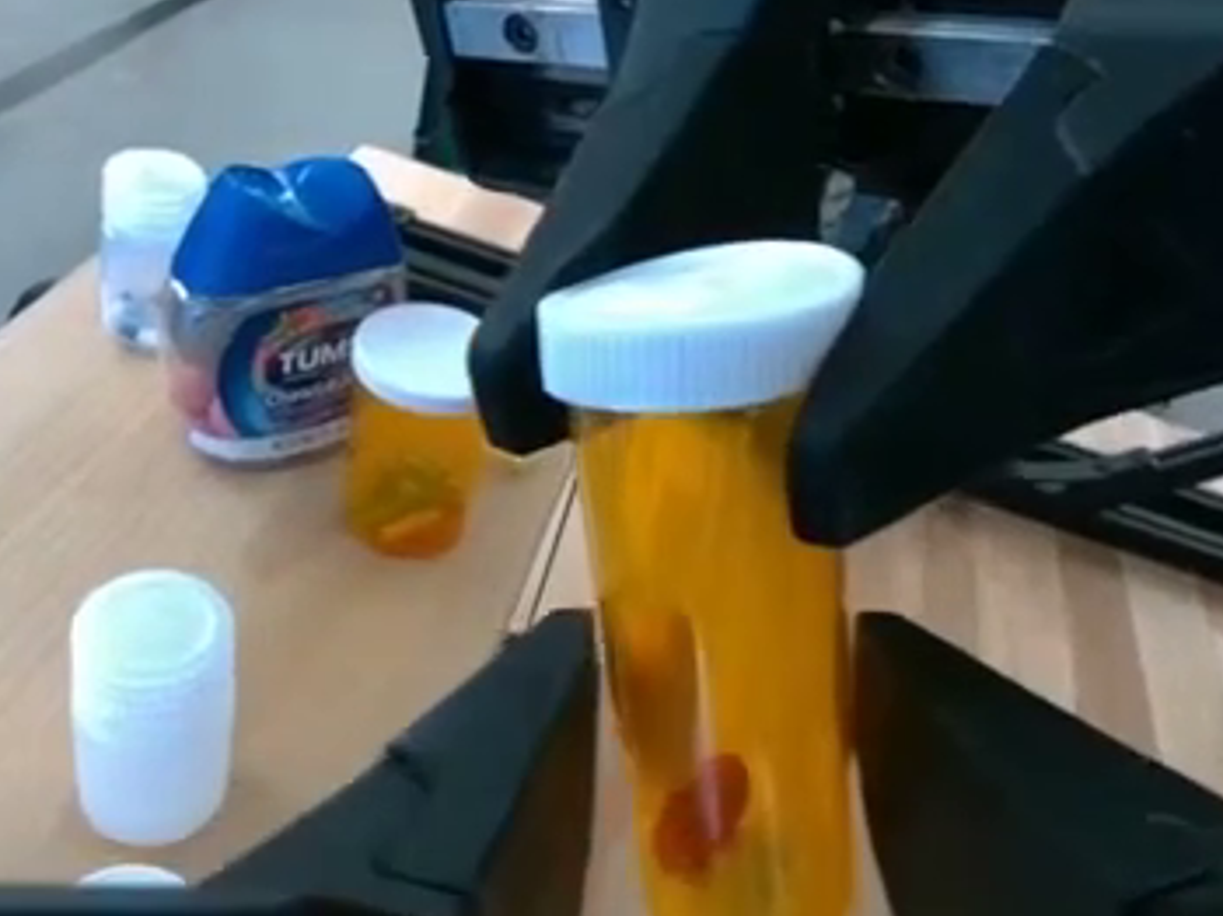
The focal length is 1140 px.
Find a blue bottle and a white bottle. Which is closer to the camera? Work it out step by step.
Blue bottle: at (288, 256), depth ≈ 32.0 cm
White bottle: at (155, 180), depth ≈ 36.7 cm
Compare the depths: 32.0 < 36.7
Closer to the camera: blue bottle
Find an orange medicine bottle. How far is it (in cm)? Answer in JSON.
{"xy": [683, 340], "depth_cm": 10.2}
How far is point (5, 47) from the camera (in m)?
2.524
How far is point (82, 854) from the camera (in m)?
0.255
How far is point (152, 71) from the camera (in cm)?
261.0
